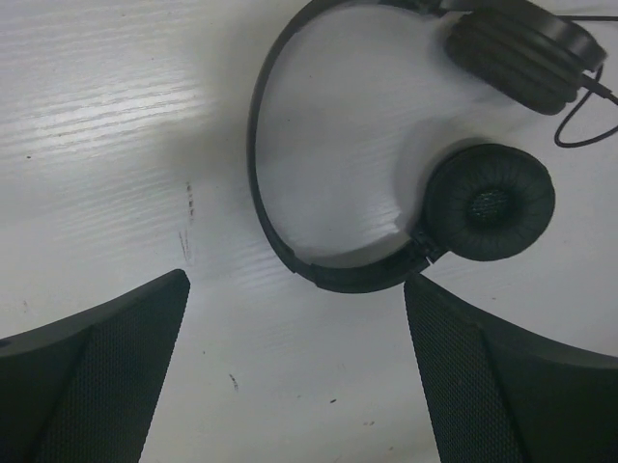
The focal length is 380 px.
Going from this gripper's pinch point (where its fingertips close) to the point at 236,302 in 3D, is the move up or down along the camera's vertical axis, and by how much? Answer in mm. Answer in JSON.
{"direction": "down", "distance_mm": 26}

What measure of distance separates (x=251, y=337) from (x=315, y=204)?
0.324 feet

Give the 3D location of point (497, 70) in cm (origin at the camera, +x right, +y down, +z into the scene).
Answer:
(8.4, -7.3, 16.8)

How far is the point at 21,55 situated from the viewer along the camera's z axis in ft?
0.562

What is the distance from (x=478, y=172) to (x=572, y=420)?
0.550 ft

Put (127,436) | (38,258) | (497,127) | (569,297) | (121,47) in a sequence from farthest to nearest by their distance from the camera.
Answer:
(569,297) > (497,127) > (38,258) > (121,47) > (127,436)

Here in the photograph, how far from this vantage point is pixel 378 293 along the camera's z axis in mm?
259

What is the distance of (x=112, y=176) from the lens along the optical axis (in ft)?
0.648

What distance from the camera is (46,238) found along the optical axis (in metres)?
0.202

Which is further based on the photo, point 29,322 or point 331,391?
point 331,391

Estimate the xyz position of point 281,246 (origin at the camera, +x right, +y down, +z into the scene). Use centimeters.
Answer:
(-1.6, 0.7, 22.3)

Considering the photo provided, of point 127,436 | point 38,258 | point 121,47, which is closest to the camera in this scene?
point 127,436

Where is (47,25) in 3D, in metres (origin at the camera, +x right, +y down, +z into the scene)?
(-0.118, -0.095, 0.169)

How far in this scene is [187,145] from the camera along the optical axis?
0.200m

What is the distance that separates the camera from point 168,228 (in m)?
0.213

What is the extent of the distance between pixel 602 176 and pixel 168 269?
29.6 cm

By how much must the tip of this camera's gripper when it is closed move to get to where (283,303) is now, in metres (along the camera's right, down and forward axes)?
(-0.011, 0.028, 0.097)

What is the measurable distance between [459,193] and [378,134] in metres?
0.056

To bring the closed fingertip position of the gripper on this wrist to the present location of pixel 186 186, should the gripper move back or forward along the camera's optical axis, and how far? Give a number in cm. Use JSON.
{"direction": "forward", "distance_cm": 5.8}

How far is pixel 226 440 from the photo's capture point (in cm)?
27.9

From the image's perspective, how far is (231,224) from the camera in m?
0.220

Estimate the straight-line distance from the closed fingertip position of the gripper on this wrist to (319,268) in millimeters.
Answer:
90

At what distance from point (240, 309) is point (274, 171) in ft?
0.298

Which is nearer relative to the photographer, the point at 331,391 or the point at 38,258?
the point at 38,258

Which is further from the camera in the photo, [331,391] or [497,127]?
[331,391]

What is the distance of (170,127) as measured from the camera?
19.5cm

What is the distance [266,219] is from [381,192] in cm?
7.2
